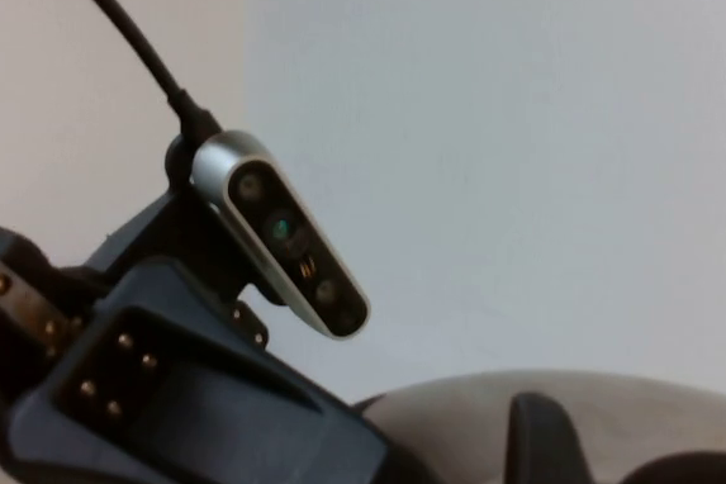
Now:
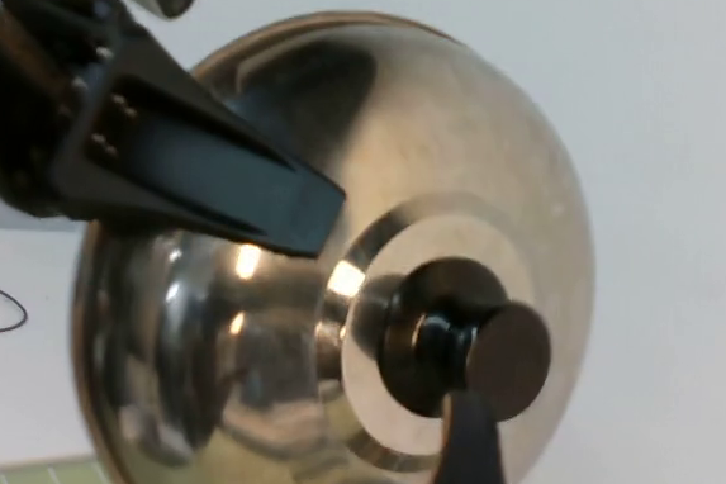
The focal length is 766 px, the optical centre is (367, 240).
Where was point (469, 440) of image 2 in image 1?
on the gripper
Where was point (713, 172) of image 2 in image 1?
out of view
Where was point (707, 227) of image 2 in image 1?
out of view
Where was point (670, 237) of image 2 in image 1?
out of view
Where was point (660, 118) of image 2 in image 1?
out of view
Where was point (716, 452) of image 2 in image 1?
out of view
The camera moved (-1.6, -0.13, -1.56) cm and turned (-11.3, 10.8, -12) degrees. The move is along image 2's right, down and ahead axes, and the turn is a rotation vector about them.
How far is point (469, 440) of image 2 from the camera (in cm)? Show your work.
Same point in image 1: it moves with the camera, so can't triangulate
Depth by eye ≈ 9.8 cm
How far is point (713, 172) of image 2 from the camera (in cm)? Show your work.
Same point in image 1: out of view, so can't triangulate
Depth by eye ≈ 51.8 cm
